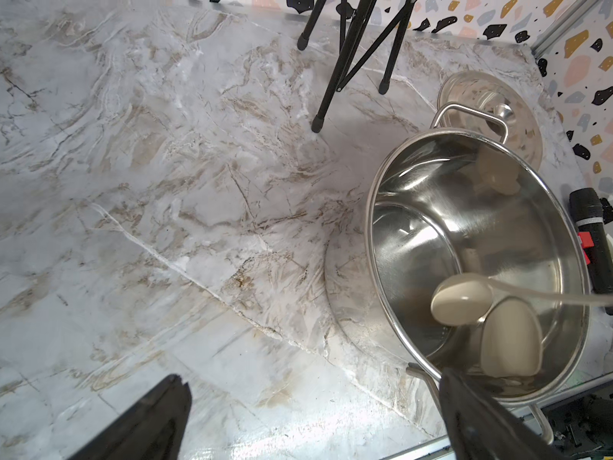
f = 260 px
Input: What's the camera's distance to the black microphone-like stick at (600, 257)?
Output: 47 cm.
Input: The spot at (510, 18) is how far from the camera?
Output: 62 cm.
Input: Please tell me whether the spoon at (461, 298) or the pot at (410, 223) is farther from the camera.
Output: The pot.
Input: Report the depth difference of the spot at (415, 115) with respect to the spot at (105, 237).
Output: 18 cm.
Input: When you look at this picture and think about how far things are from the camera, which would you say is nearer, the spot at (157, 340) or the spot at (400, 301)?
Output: The spot at (157, 340).
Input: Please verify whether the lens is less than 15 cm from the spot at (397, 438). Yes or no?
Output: No.
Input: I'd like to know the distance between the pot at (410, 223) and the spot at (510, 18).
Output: 59 cm.
